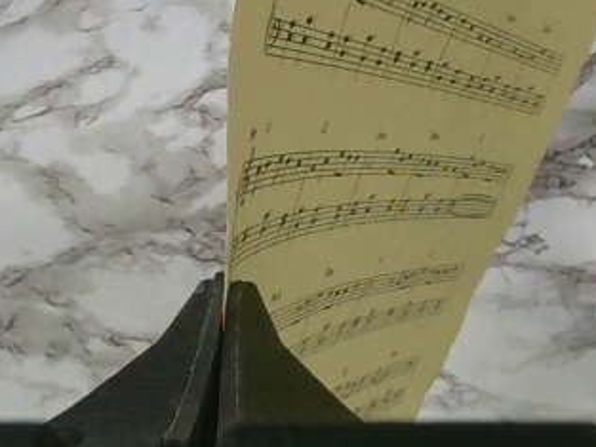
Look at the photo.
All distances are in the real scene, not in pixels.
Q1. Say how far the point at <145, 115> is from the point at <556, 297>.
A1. about 28.7 cm

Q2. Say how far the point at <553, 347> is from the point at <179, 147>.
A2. about 25.9 cm

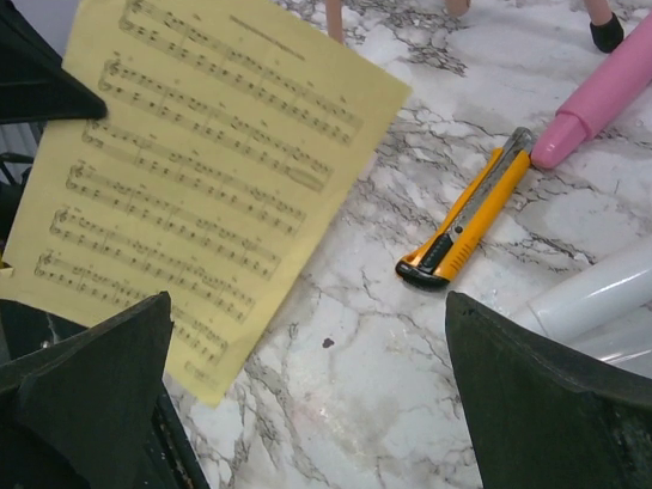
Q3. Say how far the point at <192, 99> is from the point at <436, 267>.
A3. about 19.9 cm

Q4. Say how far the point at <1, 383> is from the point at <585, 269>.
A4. about 29.9 cm

